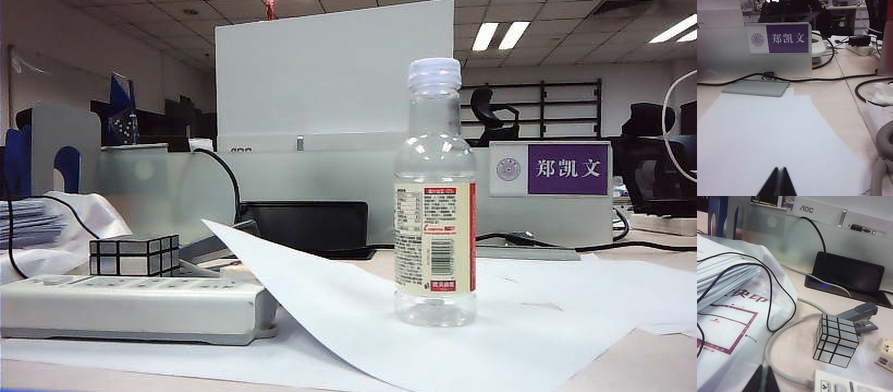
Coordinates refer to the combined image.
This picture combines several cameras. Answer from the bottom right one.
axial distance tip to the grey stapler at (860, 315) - 24.3 cm
